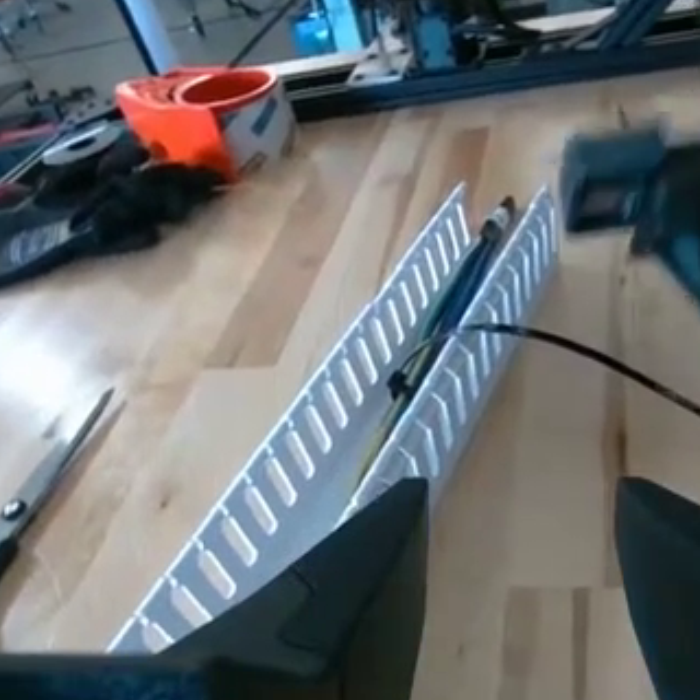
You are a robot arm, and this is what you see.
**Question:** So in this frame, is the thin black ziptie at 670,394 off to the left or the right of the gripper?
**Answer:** Right

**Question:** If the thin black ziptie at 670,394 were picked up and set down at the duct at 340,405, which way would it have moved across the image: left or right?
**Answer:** Left

